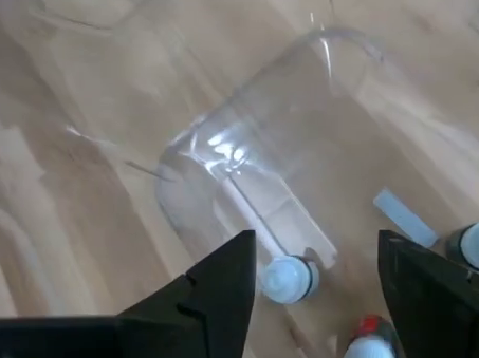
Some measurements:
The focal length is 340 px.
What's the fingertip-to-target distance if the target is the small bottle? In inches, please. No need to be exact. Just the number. 1
